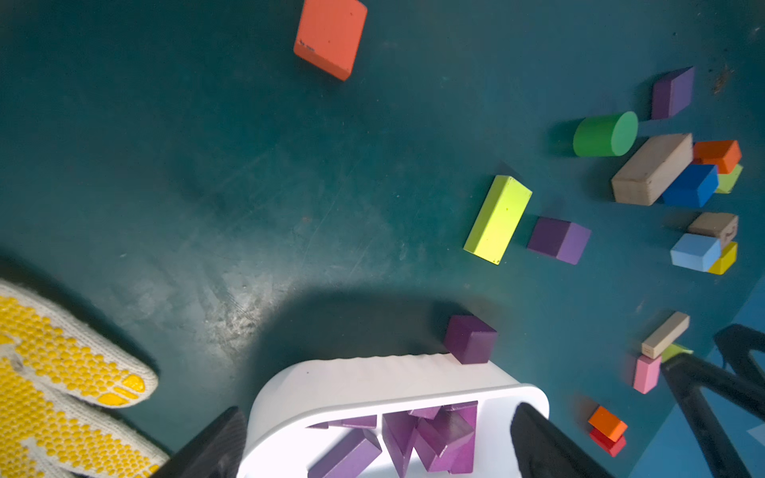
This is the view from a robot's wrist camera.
- Say the move that gets the fingers lined up with the purple cube at [559, 238].
- right 5.9 inches / up 0.1 inches
- Tell me the distance from the viewpoint to the purple cube at [559, 238].
- roughly 8.7 inches
- If the gripper were to line up with the white tray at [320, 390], would it shift left or right?
- left
- Given the gripper's current pointing direction, how far ahead of the fingertips is the white tray?
- roughly 1.9 inches
